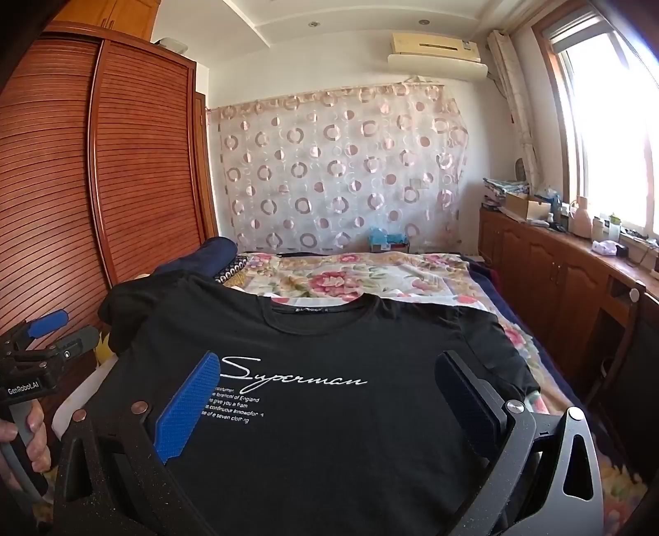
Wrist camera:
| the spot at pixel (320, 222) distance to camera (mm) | 2156 |
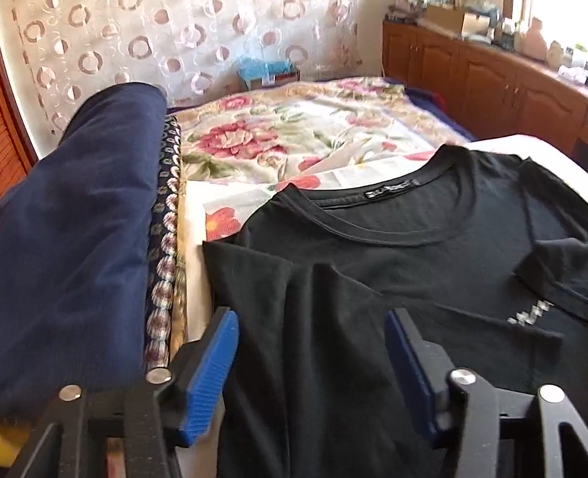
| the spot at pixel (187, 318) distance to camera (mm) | 183 |
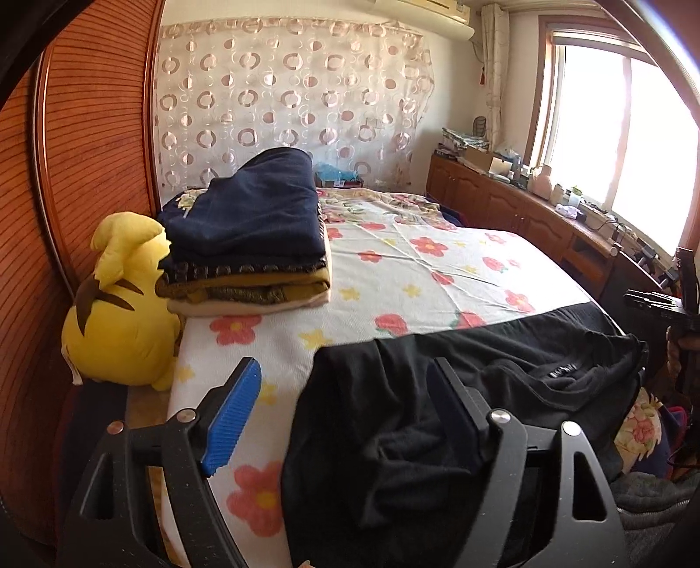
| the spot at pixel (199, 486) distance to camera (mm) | 44 |
